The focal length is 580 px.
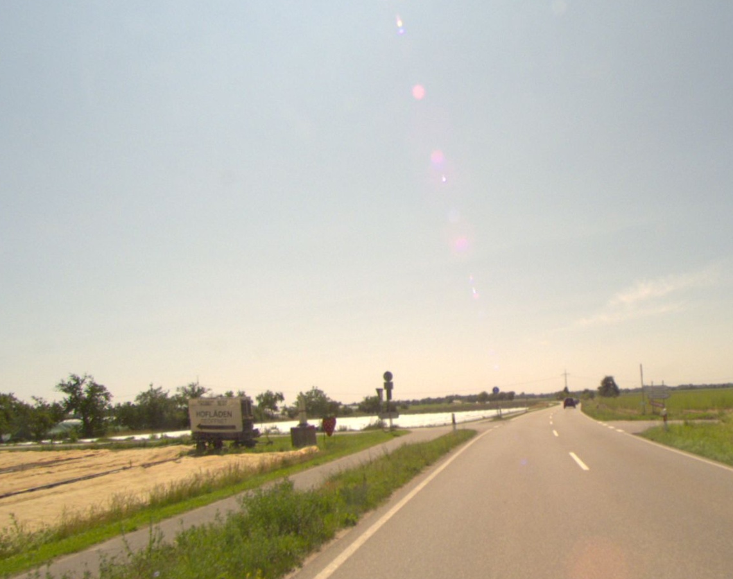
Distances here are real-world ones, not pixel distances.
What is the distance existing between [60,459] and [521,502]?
39210 millimetres

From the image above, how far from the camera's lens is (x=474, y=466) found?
13.7 meters

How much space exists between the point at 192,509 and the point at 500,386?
3699cm

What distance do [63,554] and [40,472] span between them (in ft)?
82.4

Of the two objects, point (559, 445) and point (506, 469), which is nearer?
point (506, 469)

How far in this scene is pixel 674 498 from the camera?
26.1 ft

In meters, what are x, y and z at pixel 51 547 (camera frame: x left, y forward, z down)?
(5.14, 10.88, 4.40)

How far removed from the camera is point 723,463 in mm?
11220

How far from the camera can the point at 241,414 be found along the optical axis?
1358 inches

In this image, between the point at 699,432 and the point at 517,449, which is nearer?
the point at 517,449

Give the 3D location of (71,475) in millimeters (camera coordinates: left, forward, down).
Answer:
(12426, 28617, 8275)

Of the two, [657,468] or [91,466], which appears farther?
[91,466]

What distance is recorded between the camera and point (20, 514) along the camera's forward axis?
1833 cm

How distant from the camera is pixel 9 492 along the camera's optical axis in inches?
962

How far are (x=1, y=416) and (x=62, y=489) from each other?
212ft

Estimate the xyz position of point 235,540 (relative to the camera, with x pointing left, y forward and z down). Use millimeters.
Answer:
(1444, 6959, 2886)

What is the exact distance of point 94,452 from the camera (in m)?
43.4

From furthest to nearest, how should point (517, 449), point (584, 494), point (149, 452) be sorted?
1. point (149, 452)
2. point (517, 449)
3. point (584, 494)

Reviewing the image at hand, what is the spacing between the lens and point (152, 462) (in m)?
32.6

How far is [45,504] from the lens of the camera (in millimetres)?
19618

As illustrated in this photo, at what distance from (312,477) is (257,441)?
18.1 metres

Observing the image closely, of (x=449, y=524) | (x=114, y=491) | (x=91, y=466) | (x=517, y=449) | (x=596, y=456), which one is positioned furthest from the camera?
(x=91, y=466)

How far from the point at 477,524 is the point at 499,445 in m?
12.7
